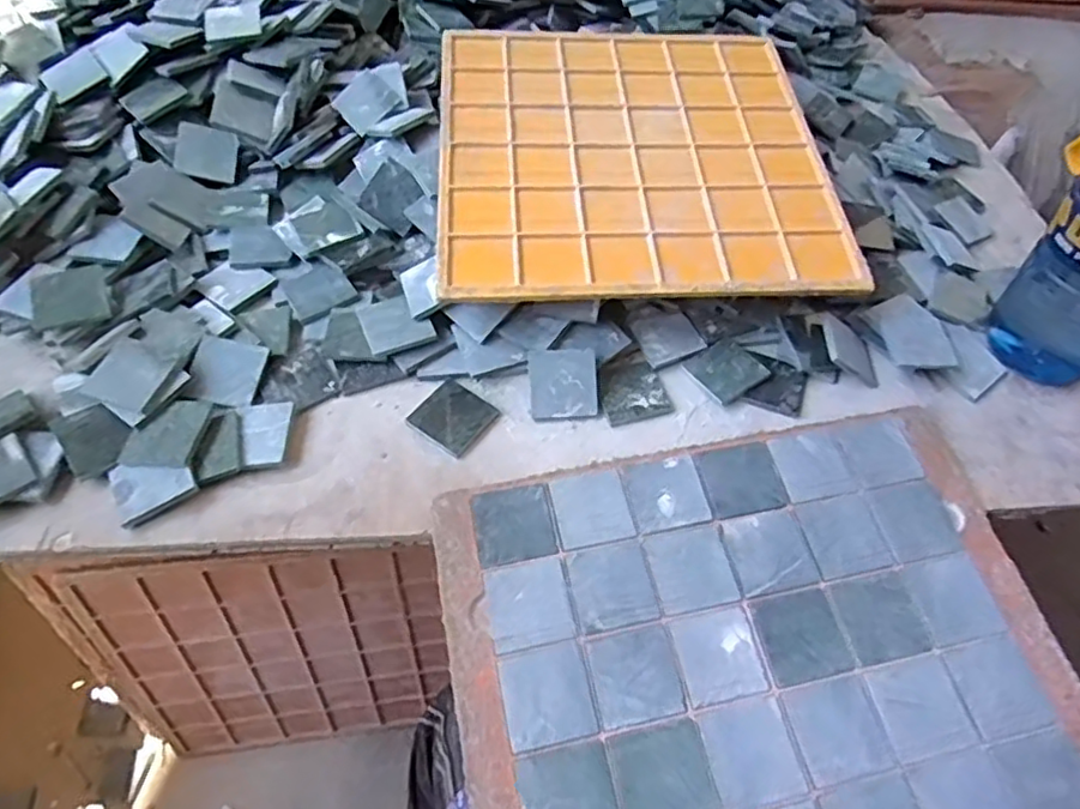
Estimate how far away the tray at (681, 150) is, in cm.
60.5
